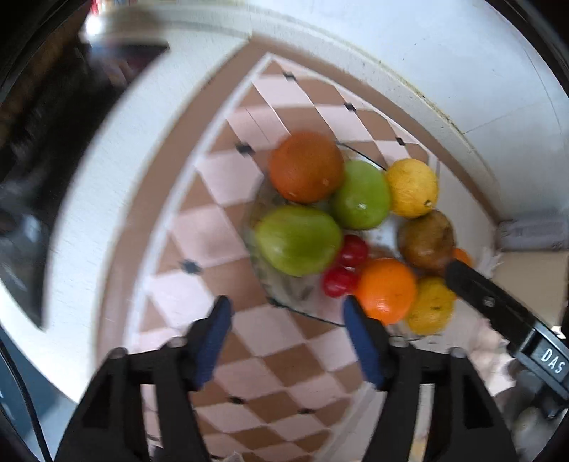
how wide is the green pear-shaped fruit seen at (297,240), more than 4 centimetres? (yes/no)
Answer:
Yes
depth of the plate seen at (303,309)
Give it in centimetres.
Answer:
17.2 centimetres
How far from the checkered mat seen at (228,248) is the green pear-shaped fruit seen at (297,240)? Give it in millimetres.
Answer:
72 millimetres
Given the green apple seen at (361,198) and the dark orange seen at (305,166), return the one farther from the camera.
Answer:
The green apple
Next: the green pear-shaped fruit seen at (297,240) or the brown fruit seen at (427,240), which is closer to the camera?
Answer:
The green pear-shaped fruit
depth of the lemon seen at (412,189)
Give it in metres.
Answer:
0.157 metres
